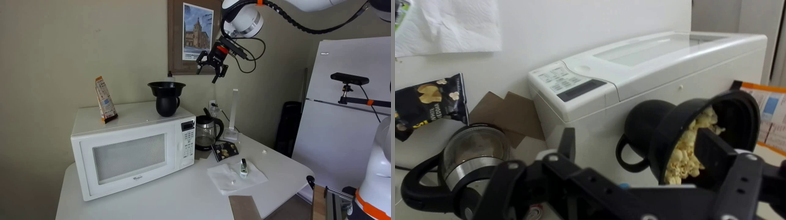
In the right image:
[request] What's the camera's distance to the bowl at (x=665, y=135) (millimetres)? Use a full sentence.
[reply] Looking through the camera, the bowl at (x=665, y=135) is about 264 millimetres away.
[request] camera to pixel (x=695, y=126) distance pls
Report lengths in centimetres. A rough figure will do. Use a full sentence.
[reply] Relative to the camera, pixel (x=695, y=126) sits at a depth of 31 centimetres.
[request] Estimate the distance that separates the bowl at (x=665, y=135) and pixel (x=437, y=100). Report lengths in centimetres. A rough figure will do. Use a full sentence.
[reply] The distance of the bowl at (x=665, y=135) from pixel (x=437, y=100) is about 49 centimetres.
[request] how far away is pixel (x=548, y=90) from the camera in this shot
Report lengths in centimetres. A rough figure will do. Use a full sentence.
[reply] The estimated depth of pixel (x=548, y=90) from the camera is 43 centimetres.
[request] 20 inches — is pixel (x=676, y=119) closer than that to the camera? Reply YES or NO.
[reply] YES
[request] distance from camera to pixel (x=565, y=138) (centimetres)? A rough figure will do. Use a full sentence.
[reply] Seen from the camera, pixel (x=565, y=138) lies at a depth of 14 centimetres.
